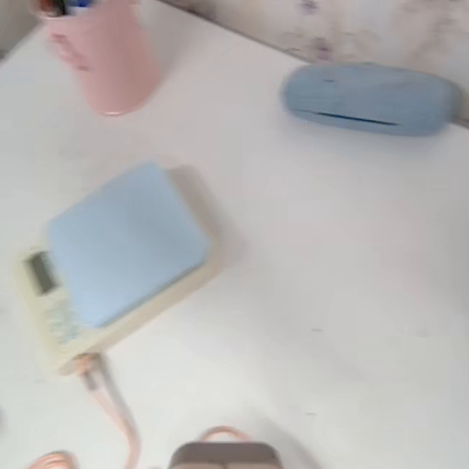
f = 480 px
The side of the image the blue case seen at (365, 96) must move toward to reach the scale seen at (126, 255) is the left.
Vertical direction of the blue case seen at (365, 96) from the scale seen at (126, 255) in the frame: up
